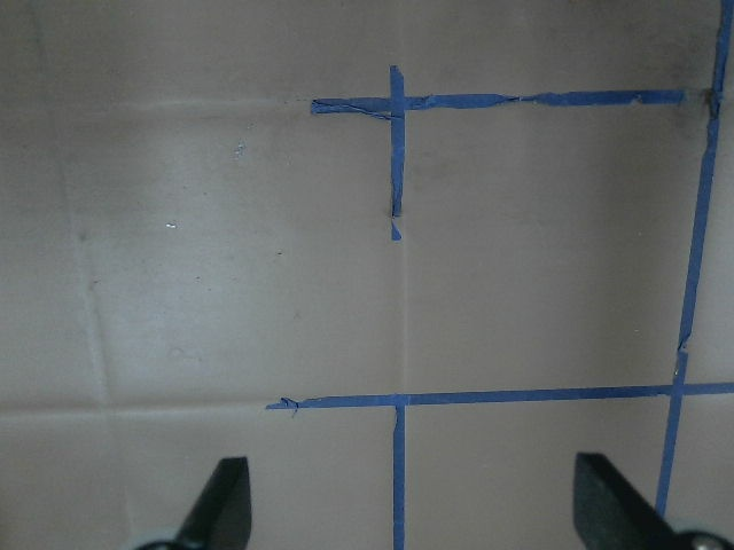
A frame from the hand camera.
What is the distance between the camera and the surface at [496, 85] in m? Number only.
0.391
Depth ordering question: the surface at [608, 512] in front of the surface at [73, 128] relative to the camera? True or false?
True.
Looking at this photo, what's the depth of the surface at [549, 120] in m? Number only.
0.399
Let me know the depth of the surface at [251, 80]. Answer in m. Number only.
0.386
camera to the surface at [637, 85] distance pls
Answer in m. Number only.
0.394
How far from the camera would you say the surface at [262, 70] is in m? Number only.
0.384
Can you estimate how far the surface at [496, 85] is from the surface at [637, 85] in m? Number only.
0.105
